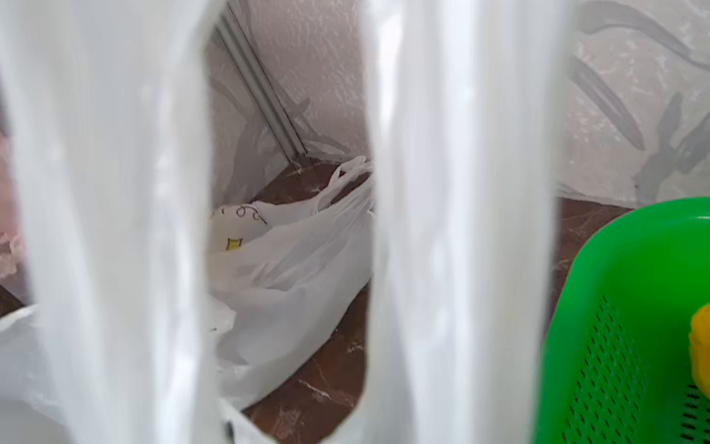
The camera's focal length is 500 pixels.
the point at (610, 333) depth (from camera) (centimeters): 32.0
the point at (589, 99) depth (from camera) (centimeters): 46.7
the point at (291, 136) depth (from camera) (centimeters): 90.6
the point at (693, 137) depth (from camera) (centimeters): 42.4
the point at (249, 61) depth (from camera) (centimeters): 83.2
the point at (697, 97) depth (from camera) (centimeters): 40.2
